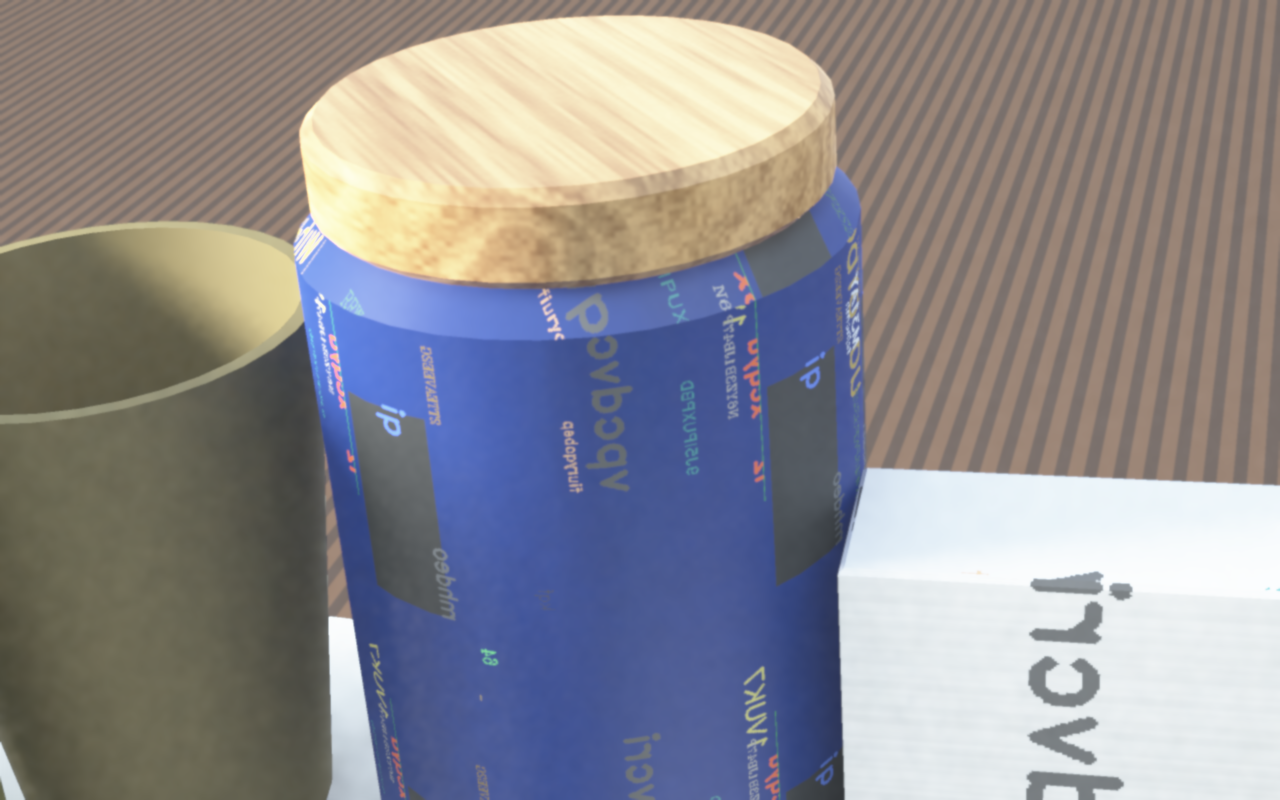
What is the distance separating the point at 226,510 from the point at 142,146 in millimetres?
2399

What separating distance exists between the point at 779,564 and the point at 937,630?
25 mm

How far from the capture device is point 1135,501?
31.3 centimetres

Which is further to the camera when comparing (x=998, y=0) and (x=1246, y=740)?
(x=998, y=0)

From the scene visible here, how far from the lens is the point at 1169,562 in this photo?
0.976 feet

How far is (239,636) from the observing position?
36.2 cm

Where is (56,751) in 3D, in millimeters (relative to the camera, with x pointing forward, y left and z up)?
(368, 104, -62)

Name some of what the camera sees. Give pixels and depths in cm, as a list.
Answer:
- jar [590, 407]: 28.6 cm

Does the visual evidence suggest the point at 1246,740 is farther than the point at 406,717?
No

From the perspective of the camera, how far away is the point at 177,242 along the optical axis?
1.298ft

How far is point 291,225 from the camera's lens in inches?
93.62

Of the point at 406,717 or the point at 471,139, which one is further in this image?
the point at 406,717

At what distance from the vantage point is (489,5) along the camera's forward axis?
3.104 m

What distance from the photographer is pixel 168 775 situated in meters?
0.370

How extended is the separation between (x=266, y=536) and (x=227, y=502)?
0.043 ft

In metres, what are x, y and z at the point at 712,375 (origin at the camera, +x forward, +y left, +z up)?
(0.289, -0.010, 0.003)

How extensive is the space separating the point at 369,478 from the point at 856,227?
0.267 ft

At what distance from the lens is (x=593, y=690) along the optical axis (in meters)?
0.308
